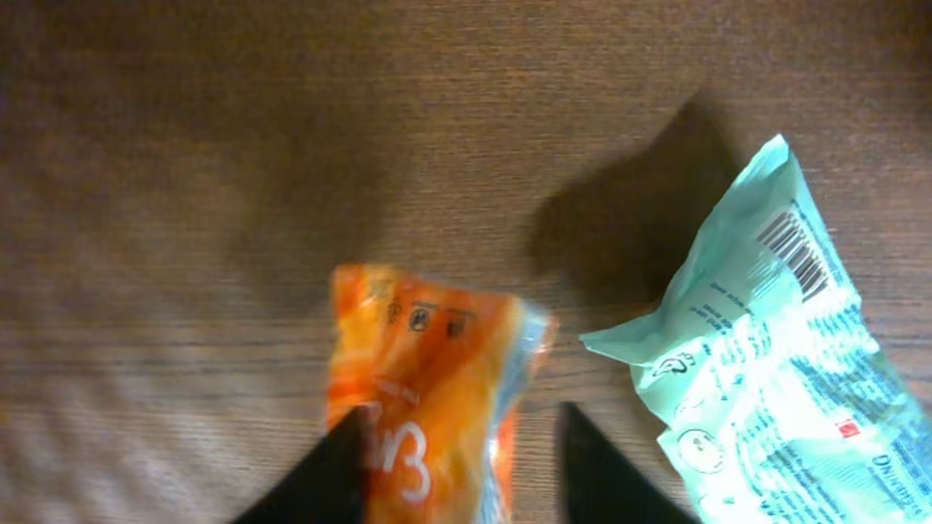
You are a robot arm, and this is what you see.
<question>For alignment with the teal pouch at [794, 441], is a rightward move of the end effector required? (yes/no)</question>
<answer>yes</answer>
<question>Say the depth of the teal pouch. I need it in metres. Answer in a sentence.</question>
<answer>I'd say 0.135m.</answer>
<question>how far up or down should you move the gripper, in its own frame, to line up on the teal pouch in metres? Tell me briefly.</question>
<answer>0.033m down in the wrist view.</answer>
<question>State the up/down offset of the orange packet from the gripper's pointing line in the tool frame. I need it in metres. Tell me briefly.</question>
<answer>Should be 0.018m up.</answer>
